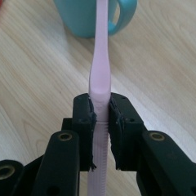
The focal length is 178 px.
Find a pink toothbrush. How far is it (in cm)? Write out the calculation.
Position in the image: (100, 53)
Opposite edges: (89, 98), (109, 98)
Size in pixels = 109 - 89 = 20 px
True size ≈ 1.1 cm
Distance from the camera = focal length · true size / size in pixels = 178 · 1.1 / 20 = 9.8 cm
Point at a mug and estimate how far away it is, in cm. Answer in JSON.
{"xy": [91, 16], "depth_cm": 19.3}
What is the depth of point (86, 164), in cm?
7.9
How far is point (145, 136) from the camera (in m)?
0.073
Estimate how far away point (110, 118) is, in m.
0.095
